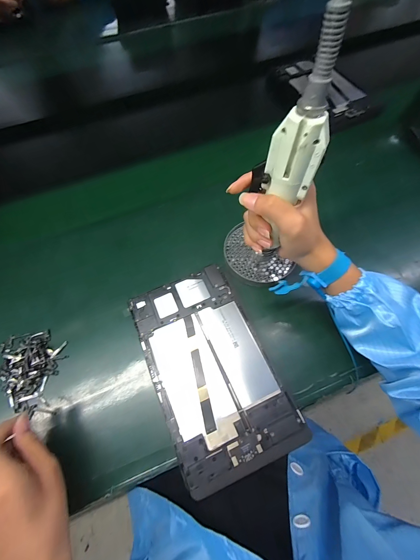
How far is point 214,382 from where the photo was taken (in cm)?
33.2

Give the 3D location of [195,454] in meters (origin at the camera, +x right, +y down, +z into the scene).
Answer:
(-0.018, 0.200, 0.300)

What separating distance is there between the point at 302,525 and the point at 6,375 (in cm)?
42.0

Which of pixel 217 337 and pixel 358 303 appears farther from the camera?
pixel 217 337

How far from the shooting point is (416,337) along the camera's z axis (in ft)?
0.959

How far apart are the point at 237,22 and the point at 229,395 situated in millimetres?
1074

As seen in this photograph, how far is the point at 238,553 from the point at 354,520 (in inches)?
5.01

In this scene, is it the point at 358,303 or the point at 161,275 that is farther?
the point at 161,275

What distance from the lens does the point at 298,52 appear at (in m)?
0.811

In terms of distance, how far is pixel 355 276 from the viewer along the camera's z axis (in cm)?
29.0

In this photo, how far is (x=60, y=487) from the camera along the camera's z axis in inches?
10.23

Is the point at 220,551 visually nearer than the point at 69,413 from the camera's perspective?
Yes

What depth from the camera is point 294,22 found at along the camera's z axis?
0.752 meters

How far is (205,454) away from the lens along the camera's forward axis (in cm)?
30.1

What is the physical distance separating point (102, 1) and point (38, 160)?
693mm

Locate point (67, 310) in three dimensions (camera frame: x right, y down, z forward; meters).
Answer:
(-0.229, 0.048, 0.390)

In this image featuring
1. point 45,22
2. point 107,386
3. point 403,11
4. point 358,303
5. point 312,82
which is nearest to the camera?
point 312,82

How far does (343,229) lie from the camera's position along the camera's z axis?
18.13 inches

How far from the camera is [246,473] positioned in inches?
11.73

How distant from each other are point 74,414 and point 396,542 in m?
0.383

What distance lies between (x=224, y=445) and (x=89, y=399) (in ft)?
0.604

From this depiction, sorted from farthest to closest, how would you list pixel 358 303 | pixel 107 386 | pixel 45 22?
pixel 45 22, pixel 107 386, pixel 358 303

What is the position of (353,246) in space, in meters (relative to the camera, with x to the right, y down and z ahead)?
(0.253, -0.061, 0.451)
